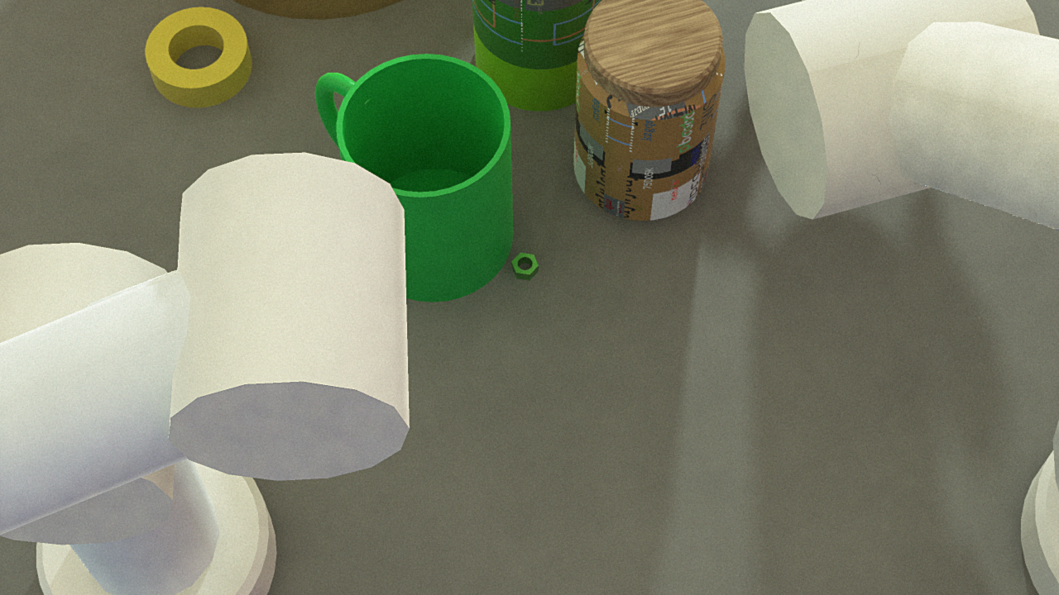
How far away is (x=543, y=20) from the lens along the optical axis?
871 millimetres

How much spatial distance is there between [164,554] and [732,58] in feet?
1.464

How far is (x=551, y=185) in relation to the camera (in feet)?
3.017

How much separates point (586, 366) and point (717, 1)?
25.8 centimetres

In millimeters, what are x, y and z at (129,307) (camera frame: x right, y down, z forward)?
(-142, 3, 583)

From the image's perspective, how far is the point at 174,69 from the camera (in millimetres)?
936

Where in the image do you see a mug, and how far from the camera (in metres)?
(429, 149), 0.904 metres

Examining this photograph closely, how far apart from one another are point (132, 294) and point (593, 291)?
13.67 inches

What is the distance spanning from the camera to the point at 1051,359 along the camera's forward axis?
0.866 metres

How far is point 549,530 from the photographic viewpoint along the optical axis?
820 millimetres

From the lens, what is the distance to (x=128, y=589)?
751 mm

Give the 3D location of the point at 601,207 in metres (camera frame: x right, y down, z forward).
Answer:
(0.040, -0.049, 0.904)

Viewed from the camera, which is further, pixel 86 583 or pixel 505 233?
pixel 505 233

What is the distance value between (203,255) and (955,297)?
0.462 m

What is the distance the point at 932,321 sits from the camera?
0.877 m

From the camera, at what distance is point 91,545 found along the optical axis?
703 mm

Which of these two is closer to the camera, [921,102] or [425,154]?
[921,102]

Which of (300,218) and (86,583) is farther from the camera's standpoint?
(86,583)
